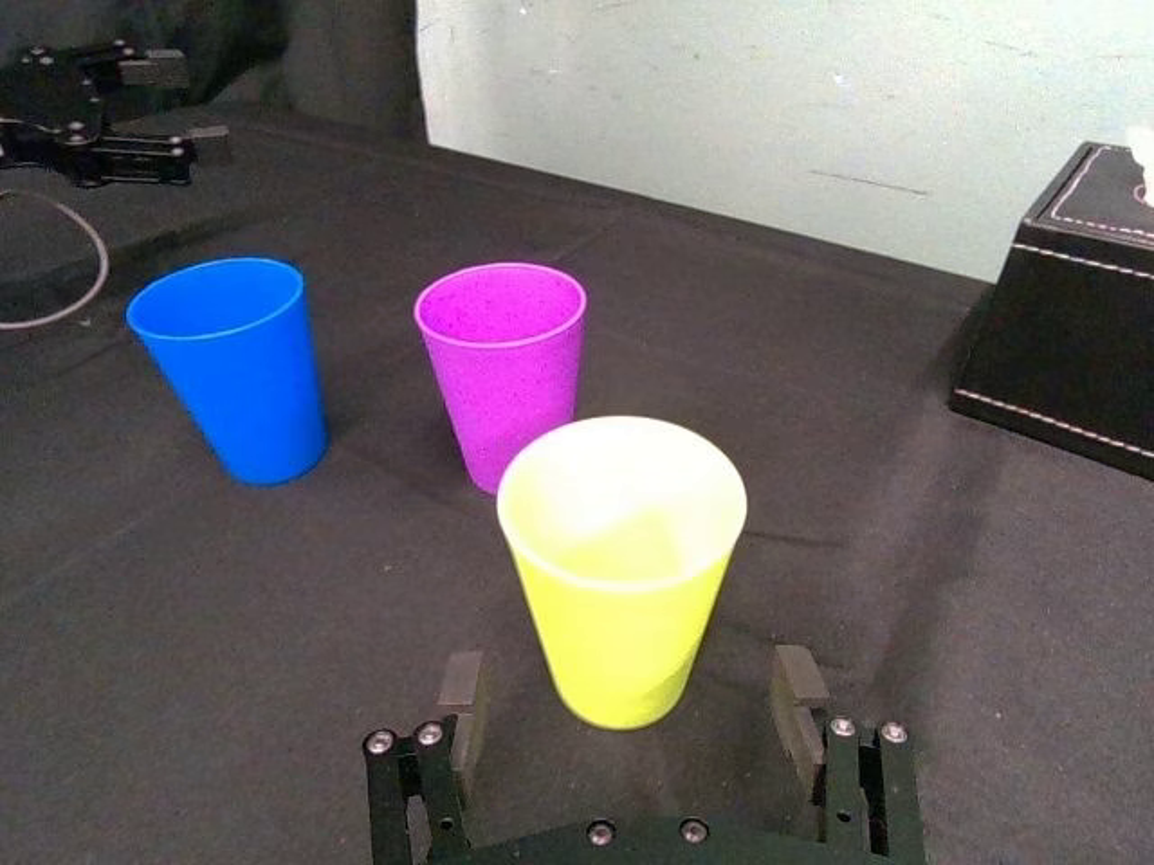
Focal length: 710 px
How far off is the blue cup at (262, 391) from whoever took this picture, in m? 0.275 m
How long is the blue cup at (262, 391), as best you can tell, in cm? 9.3 cm
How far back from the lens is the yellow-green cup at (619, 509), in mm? 221 mm
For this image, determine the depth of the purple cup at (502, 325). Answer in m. 0.302 m
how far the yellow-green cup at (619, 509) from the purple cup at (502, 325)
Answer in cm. 11.7 cm
